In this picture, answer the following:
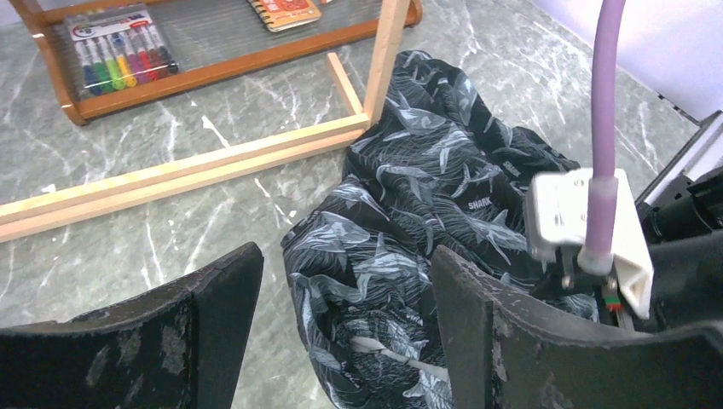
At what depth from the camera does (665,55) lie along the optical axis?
60.1 cm

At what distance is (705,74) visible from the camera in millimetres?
578

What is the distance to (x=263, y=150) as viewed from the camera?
400 millimetres

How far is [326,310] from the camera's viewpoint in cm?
30.3

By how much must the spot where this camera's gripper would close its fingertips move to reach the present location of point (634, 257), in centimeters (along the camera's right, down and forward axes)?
(12.7, 0.5, 1.2)

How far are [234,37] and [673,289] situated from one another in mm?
556

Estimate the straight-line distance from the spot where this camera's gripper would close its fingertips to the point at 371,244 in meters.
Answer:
0.167

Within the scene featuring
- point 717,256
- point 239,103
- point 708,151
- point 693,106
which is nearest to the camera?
point 717,256

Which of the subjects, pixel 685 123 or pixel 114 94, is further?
pixel 685 123

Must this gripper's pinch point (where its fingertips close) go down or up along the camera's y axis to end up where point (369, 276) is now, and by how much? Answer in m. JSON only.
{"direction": "down", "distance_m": 0.042}

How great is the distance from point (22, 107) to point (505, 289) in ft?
1.862

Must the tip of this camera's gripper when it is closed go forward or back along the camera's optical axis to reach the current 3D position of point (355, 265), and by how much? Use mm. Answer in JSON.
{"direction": "forward", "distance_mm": 159}

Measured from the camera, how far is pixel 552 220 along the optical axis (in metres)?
0.177

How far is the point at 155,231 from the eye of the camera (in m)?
0.386

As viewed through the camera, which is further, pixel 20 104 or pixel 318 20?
pixel 318 20

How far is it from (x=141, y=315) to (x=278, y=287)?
0.310 m

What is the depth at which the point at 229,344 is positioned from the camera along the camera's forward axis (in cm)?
11.2

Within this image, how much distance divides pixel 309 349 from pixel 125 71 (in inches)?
15.41

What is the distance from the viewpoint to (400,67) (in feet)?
1.695

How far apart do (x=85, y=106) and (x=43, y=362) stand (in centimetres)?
47.5

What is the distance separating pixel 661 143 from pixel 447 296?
60.9cm

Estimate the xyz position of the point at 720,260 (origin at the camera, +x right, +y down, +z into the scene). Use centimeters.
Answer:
(18.5, 2.8, 18.7)

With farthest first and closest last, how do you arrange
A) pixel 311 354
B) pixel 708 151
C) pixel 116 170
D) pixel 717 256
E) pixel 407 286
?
pixel 708 151, pixel 116 170, pixel 407 286, pixel 311 354, pixel 717 256

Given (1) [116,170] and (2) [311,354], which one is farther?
(1) [116,170]

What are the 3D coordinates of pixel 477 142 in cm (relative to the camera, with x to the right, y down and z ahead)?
(14.6, -8.0, 45.7)

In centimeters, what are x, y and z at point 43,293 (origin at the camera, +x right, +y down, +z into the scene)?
(-30.1, 8.2, 34.4)

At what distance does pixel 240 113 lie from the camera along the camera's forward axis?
1.534 ft
